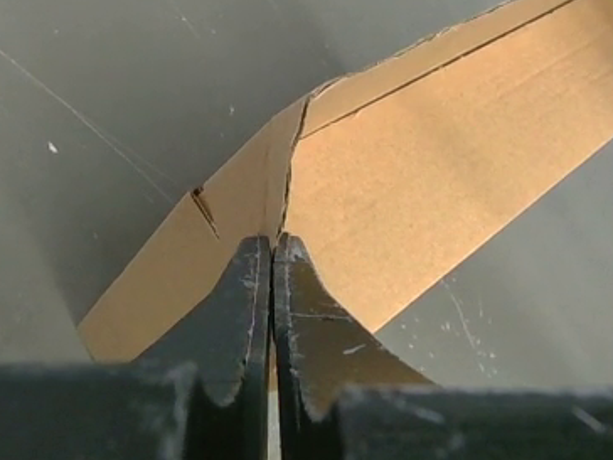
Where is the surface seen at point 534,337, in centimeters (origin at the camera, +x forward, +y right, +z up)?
(49.7, 16.6, -7.7)

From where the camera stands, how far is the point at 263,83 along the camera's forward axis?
42.3 cm

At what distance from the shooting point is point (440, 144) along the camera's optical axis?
0.24m

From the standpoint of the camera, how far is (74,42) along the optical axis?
0.36 metres

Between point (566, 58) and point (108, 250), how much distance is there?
9.49 inches

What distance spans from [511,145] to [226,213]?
13.6cm

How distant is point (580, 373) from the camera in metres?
0.51

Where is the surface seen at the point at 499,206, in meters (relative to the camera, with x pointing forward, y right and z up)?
(0.247, 0.071, 0.009)

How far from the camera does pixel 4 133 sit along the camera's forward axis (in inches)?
12.98

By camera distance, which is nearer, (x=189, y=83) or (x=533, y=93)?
(x=533, y=93)

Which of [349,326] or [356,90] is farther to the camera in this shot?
[356,90]

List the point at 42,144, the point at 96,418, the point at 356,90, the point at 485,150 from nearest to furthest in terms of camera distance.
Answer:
the point at 96,418 → the point at 356,90 → the point at 485,150 → the point at 42,144

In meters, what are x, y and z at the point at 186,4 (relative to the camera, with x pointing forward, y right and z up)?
(0.406, -0.077, 0.144)

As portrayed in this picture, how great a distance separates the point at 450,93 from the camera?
0.25 m

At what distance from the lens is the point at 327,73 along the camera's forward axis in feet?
1.49

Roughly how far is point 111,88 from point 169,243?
0.677 feet

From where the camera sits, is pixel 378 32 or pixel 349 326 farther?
pixel 378 32

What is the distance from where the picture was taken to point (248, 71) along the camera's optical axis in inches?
16.50

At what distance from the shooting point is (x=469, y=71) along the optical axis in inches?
9.99

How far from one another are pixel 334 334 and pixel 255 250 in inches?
1.80

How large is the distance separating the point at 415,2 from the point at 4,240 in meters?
0.36

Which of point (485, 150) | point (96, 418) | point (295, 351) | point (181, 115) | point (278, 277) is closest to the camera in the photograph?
point (96, 418)

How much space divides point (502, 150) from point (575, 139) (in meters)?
0.04
